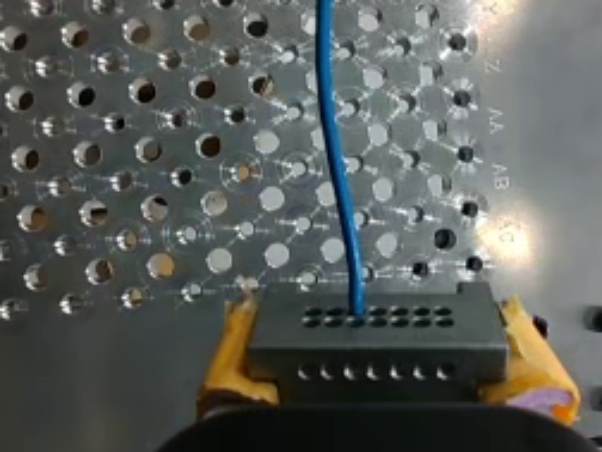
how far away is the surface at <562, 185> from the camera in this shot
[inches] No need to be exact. I'd say 10 inches.
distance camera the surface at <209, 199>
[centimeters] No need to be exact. Estimated at 25 centimeters.
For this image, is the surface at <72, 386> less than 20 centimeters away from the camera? No
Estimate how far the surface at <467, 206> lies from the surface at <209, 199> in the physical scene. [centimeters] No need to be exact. 9 centimeters or so.
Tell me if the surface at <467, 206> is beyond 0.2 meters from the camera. Yes
